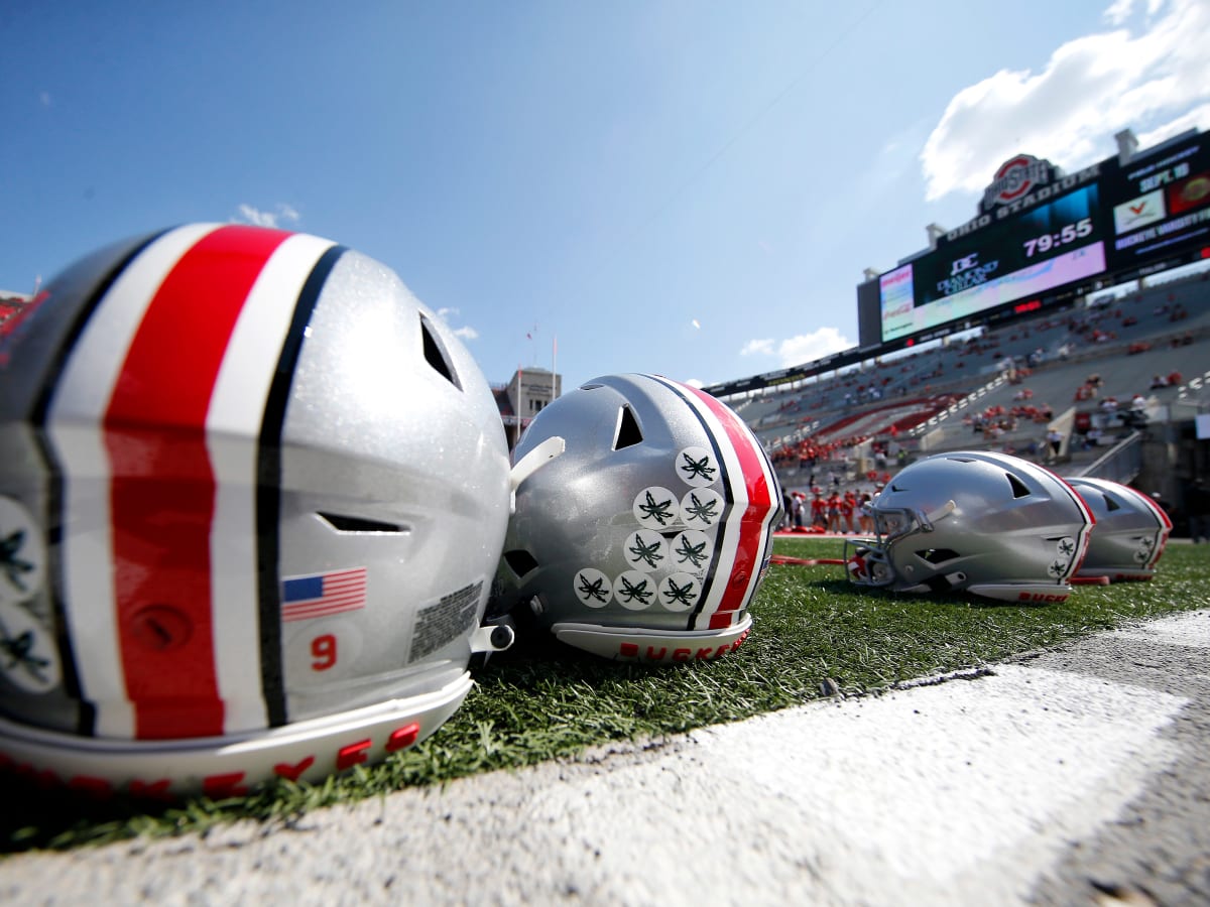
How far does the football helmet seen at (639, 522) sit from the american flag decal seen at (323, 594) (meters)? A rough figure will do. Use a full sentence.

A string stretched from the american flag decal seen at (323, 594) to the football helmet seen at (639, 522) would measure 0.25 meters.

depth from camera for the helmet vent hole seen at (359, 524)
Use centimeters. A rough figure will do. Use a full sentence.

Relative to the camera, the helmet vent hole seen at (359, 524) sits at a depth of 32 centimeters.

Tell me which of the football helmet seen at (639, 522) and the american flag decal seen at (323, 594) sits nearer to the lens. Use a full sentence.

For the football helmet seen at (639, 522) versus the american flag decal seen at (323, 594), closer to the camera is the american flag decal.

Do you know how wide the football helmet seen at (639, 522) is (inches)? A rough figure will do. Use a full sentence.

For the football helmet seen at (639, 522), the width is 8 inches.

